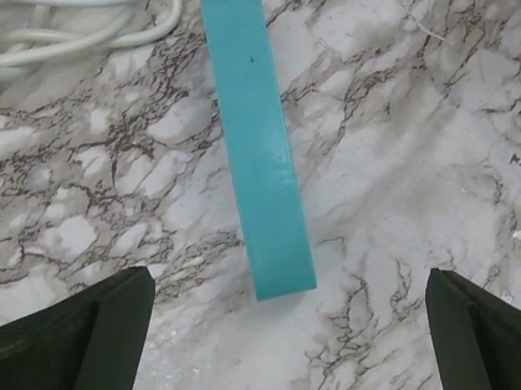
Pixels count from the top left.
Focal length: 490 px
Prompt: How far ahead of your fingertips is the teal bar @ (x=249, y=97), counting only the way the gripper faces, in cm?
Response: About 12.2 centimetres.

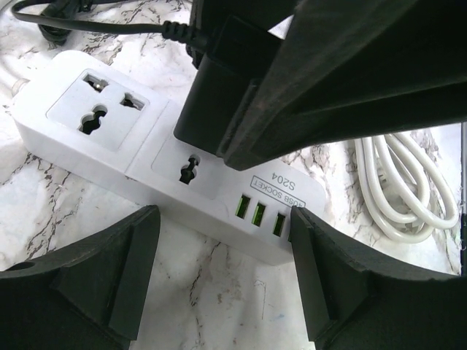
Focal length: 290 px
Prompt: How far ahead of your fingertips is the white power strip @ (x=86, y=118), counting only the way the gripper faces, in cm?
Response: About 2.4 centimetres.

